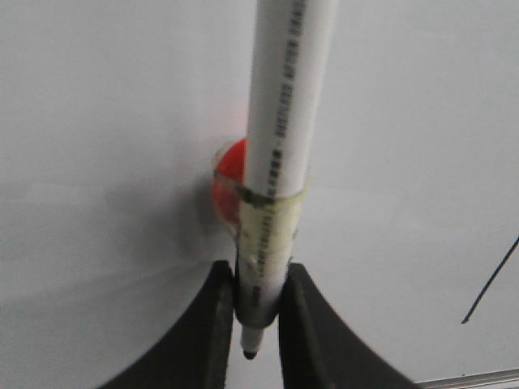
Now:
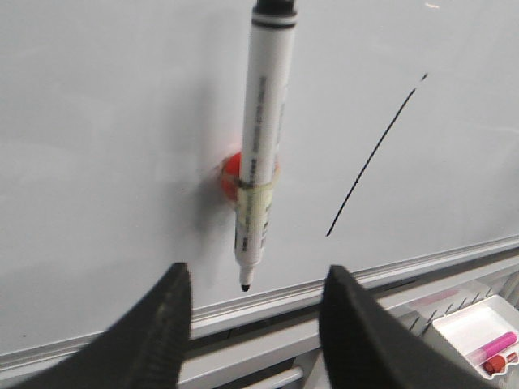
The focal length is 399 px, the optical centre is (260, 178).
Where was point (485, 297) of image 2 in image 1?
out of view
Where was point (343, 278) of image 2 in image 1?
on the gripper
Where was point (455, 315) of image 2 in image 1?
out of view
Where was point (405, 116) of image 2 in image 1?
out of view
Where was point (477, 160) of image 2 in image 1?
out of view
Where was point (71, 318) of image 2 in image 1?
out of view
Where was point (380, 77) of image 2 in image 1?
out of view
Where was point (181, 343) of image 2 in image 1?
on the gripper
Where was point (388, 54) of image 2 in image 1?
out of view
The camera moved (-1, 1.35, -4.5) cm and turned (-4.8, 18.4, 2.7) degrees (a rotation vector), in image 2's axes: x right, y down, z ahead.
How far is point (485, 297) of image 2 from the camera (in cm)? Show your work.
Same point in image 1: out of view, so can't triangulate
Estimated depth ≈ 58.5 cm
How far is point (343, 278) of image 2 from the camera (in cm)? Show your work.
Same point in image 1: it moves with the camera, so can't triangulate
Estimated depth ≈ 10.2 cm
